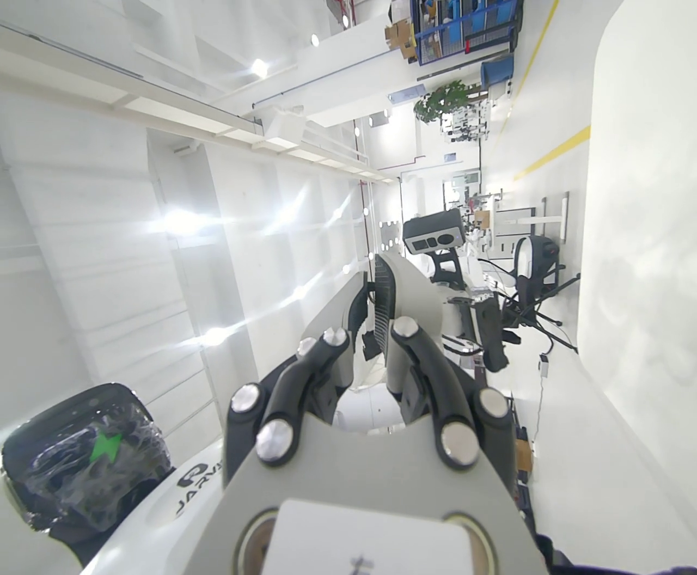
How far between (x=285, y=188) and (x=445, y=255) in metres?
6.36

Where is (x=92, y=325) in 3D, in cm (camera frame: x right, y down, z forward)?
(-391.7, 80.3, 342.3)

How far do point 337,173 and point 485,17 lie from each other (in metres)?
4.72

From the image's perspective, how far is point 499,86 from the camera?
4409 mm

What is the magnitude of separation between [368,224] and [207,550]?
8.33 meters

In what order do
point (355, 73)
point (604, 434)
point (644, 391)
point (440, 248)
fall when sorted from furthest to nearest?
point (355, 73) > point (604, 434) > point (644, 391) > point (440, 248)

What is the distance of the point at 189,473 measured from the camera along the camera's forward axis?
0.32 metres

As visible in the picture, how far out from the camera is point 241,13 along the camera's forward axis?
4686 millimetres

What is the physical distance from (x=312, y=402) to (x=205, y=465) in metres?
0.40

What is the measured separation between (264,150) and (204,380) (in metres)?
4.97

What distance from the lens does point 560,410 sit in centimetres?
252.6

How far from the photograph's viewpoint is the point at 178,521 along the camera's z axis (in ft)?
0.89

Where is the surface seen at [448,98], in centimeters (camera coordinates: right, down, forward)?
(156.1, -338.0, 478.9)

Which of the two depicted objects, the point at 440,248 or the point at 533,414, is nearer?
the point at 440,248

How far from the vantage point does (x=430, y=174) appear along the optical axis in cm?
754.9

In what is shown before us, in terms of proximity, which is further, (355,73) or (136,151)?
(355,73)

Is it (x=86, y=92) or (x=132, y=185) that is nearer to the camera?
(x=86, y=92)

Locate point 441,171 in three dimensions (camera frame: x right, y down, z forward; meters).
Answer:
(2.203, -2.984, 7.414)

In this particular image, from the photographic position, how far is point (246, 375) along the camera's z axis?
16.488 feet

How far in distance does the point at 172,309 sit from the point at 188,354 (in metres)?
0.85

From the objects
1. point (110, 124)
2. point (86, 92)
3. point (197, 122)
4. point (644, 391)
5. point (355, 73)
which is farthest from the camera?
point (355, 73)

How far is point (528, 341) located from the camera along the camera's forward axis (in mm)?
3517

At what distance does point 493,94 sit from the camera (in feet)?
15.21
